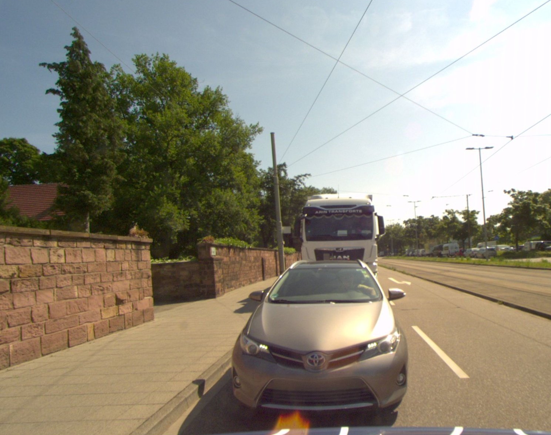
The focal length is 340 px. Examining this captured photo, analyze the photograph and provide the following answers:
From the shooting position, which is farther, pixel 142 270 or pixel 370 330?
pixel 142 270

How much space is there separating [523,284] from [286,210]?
29071mm

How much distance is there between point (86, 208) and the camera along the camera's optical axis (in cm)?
1589

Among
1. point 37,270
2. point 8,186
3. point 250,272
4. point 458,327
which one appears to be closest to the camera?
point 37,270

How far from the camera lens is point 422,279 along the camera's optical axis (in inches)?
702

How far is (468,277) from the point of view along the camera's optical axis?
1674 centimetres

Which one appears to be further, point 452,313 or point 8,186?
point 8,186

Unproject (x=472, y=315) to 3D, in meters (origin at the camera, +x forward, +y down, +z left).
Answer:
(7.51, 2.46, -5.00)

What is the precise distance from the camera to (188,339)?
6882mm

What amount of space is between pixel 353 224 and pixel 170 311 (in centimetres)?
689

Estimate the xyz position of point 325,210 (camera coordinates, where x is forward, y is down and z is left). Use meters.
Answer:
(10.75, -0.21, -1.68)

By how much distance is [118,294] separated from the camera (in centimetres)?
762

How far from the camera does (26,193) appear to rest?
47.0 m

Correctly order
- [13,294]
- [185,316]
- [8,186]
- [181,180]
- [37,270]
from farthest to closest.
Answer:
[181,180] > [8,186] > [185,316] > [37,270] > [13,294]

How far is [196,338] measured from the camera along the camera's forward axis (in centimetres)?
691

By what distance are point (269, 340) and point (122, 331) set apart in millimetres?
5390

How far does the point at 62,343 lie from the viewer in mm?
6155

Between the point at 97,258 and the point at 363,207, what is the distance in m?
7.15

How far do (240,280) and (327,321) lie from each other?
13.3m

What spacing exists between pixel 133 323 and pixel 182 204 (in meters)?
24.0

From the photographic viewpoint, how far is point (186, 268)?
13.7 m

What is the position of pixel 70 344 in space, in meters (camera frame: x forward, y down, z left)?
(6.29, 2.17, 3.32)

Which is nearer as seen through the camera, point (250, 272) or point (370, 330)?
point (370, 330)
